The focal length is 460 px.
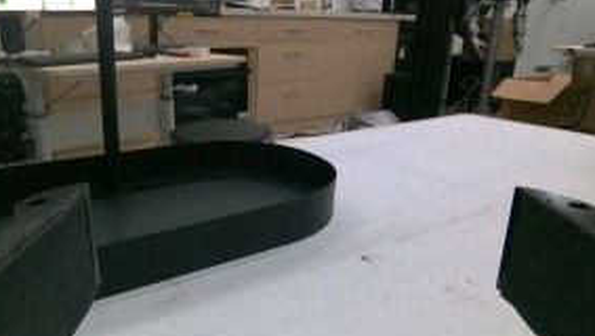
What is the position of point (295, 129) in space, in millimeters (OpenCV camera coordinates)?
(-25, -278, 3316)

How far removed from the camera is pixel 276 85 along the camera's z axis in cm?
312.0

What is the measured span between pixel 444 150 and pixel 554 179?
119 millimetres

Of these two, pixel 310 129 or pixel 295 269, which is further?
pixel 310 129

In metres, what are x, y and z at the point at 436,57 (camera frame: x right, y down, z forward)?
(0.484, -0.389, 1.679)

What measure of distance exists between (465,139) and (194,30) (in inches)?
91.52

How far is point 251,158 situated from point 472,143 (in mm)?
293

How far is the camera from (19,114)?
2.376 metres

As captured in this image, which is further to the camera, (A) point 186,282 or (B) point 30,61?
(B) point 30,61

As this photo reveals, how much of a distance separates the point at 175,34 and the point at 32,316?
269.8 centimetres

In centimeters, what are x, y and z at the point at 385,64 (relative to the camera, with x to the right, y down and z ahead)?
(67.2, -80.6, 365.5)

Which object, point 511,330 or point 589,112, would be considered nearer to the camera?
point 511,330

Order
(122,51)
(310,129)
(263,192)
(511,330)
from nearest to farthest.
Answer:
(511,330) < (263,192) < (122,51) < (310,129)

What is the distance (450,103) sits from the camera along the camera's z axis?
3.771 meters

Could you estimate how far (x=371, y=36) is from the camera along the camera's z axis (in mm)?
3485

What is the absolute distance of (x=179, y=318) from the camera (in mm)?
214

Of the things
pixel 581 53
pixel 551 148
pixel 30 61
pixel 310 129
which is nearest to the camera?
pixel 551 148

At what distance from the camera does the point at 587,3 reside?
394.8cm

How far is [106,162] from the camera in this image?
348mm

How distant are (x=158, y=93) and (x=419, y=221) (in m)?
1.896

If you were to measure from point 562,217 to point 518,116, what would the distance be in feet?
8.117

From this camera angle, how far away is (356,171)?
449 mm

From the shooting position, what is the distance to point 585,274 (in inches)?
3.08
